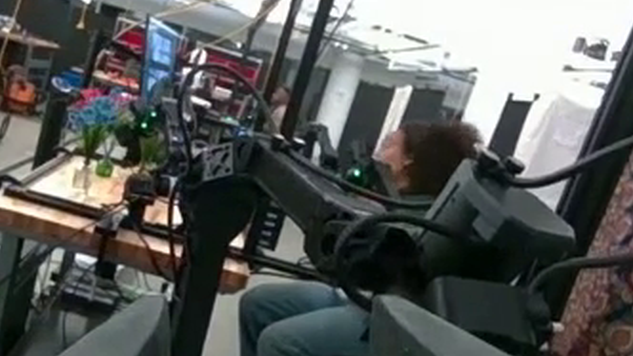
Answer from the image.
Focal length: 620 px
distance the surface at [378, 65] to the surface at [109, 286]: 3464 millimetres.
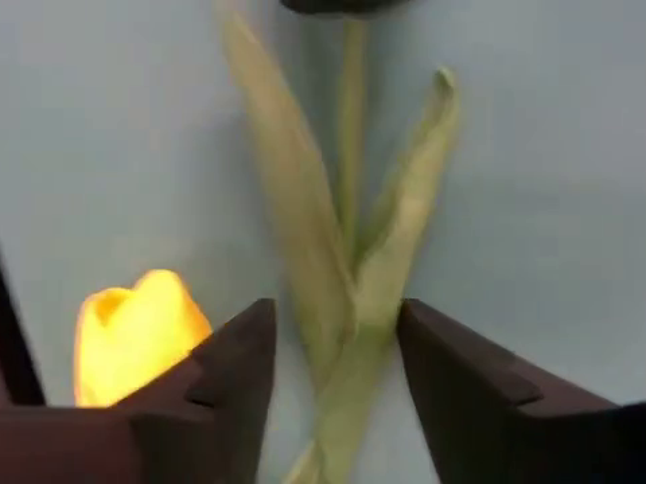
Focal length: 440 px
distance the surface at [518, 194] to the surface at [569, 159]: 13 millimetres.
